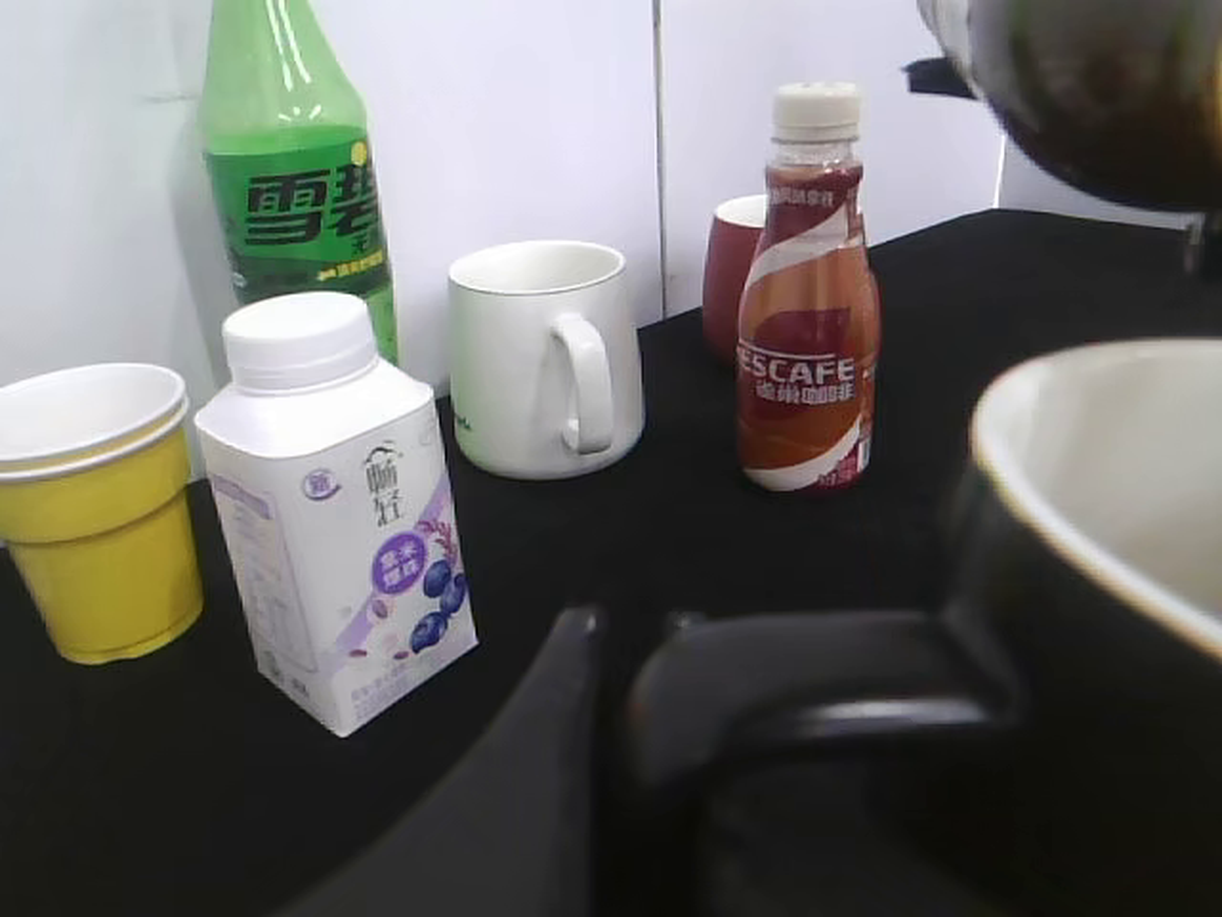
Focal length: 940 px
The real-world length of the white milk carton comes to approximately 12 cm.
The white mug at <545, 354> is approximately 8 cm in width.
The white milk carton has a width of 6 cm.
In the depth comparison of the white mug at <545, 354> and the green soda bottle at <287, 172>, the closer one is the green soda bottle.
The real-world width of the coffee bottle at <808, 287> is close to 5 cm.
Relative to the camera, the white milk carton sits at a depth of 25 cm.
Going straight from the white milk carton at <344, 507> to the coffee bottle at <808, 287> covers 19 cm.
